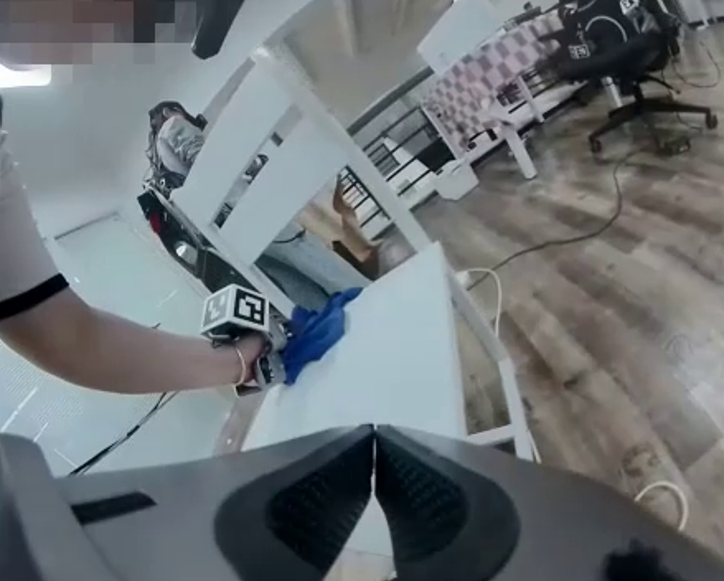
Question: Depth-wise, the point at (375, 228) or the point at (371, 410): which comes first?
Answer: the point at (371, 410)

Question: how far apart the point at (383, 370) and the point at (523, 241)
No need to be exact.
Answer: about 931 millimeters

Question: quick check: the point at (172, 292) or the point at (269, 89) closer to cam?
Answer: the point at (269, 89)

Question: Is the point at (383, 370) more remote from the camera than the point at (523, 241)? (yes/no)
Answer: no

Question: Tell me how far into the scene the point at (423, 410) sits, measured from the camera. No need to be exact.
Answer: about 192 millimeters

